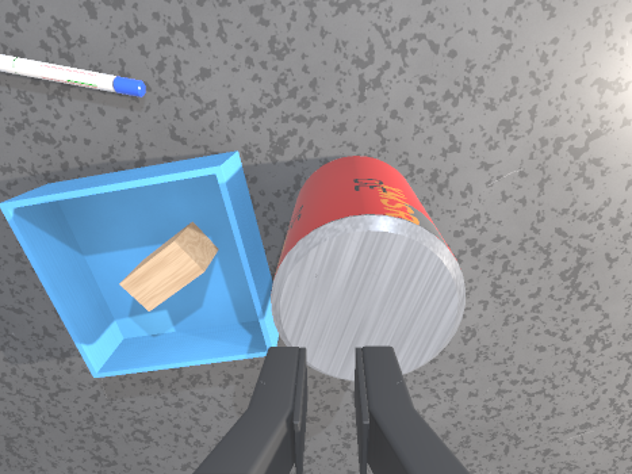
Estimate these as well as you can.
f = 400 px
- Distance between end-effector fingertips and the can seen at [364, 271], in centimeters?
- 3.7 cm
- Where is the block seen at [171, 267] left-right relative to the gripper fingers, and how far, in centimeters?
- 9.1 cm to the left
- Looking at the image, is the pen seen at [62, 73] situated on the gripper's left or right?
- left
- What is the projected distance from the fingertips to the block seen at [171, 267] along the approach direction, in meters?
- 0.106 m
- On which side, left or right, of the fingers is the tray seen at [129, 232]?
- left
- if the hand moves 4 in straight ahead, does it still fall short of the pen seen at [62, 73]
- yes
